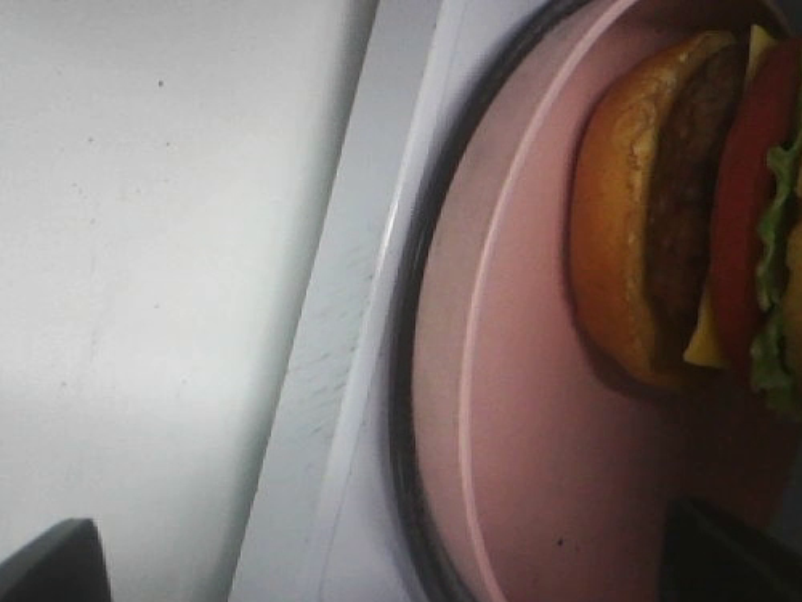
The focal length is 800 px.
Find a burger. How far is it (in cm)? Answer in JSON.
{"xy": [727, 217], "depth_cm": 20.3}
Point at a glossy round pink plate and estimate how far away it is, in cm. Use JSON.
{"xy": [552, 464], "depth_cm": 26.0}
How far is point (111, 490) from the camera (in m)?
0.213
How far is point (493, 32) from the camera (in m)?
0.214
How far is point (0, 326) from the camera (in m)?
0.190
